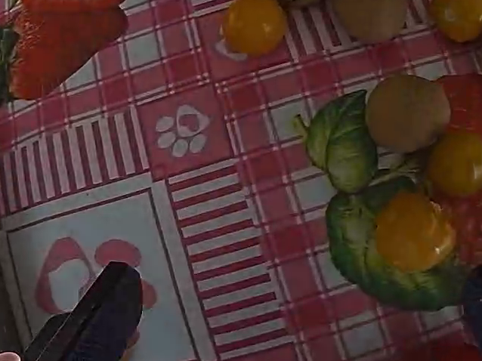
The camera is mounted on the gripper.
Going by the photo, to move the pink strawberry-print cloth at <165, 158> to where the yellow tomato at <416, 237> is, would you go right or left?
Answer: right
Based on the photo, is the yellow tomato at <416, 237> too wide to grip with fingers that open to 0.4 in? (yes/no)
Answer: yes
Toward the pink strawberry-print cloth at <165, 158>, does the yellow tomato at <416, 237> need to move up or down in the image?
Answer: up
